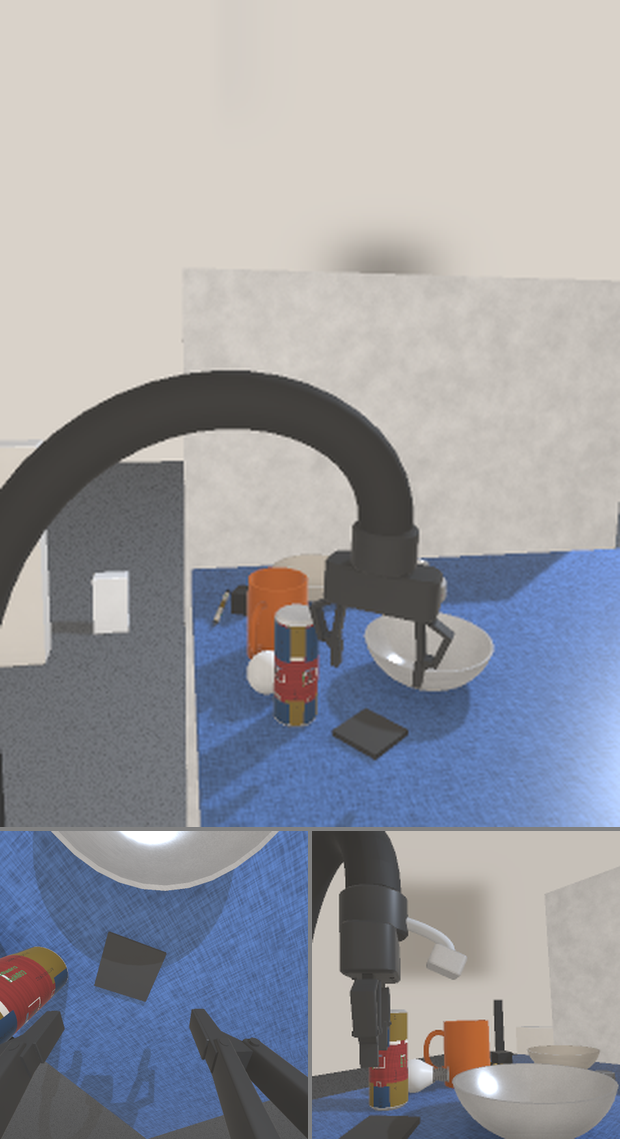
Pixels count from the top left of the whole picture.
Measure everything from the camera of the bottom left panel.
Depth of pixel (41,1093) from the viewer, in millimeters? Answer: Somewhere near 1554 mm.
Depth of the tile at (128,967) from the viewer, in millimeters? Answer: Somewhere near 172 mm.
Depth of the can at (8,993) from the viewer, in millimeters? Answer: Somewhere near 101 mm.
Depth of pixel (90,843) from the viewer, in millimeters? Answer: Somewhere near 103 mm.
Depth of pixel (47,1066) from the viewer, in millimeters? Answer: Somewhere near 1385 mm.
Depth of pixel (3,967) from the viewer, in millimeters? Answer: Somewhere near 110 mm.
